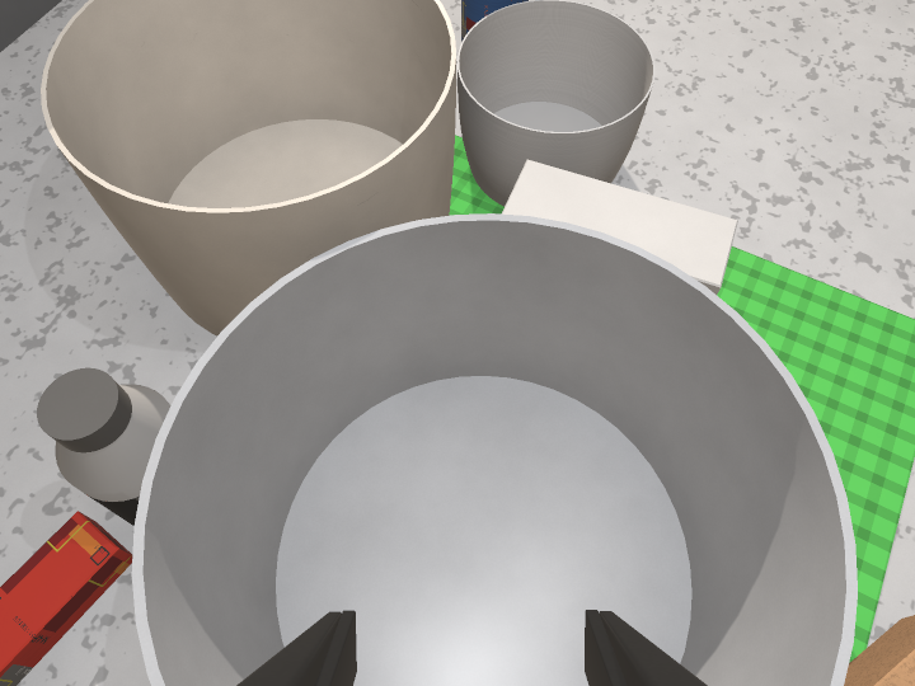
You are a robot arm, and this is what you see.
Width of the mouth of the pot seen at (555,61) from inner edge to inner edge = 11.1 cm
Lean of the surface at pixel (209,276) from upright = 2°
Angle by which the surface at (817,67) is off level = 0°
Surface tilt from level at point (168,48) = 88°
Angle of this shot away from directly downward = 29°
